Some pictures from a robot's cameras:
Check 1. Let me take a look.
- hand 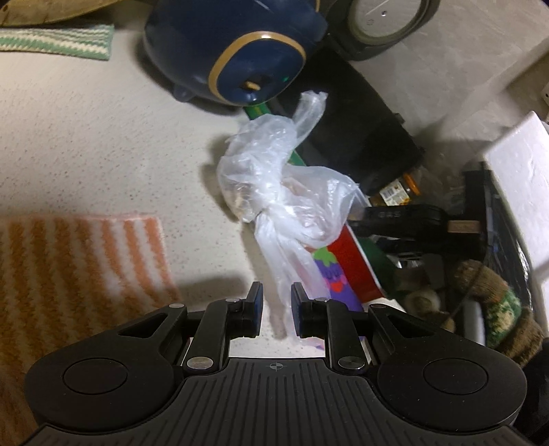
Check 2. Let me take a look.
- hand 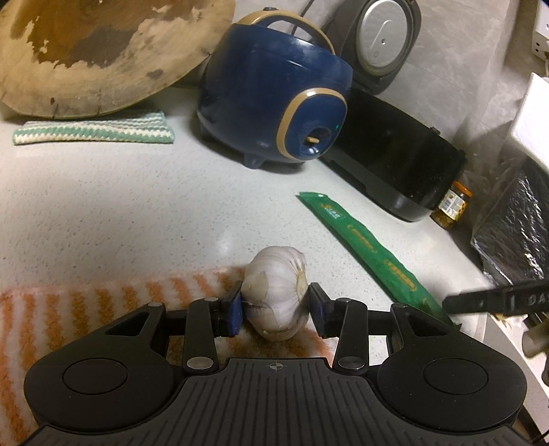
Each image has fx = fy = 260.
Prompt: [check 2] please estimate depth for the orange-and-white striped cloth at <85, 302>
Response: 11.5 centimetres.

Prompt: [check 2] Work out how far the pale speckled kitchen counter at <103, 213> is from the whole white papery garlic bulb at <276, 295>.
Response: 15.6 centimetres.

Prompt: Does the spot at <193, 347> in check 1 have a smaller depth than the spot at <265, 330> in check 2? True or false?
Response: True.

